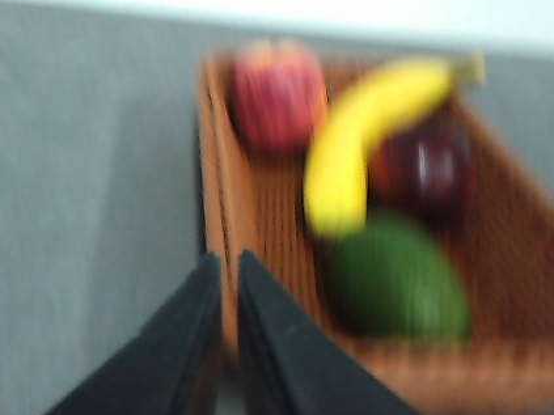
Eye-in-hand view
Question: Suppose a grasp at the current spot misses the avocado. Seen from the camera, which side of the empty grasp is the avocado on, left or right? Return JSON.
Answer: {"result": "right"}

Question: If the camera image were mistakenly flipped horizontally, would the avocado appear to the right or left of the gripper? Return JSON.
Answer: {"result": "left"}

